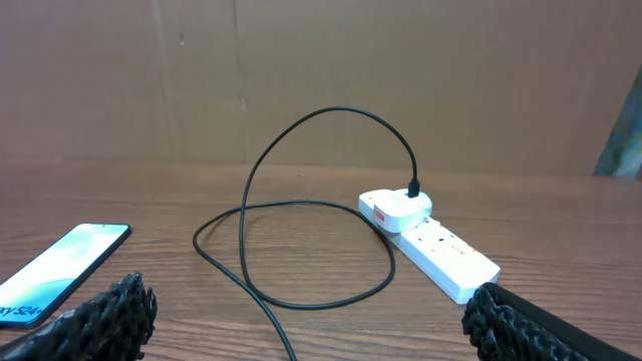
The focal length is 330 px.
1. my fingertips and the phone: how far apart (inches)? Just the number.
14.8
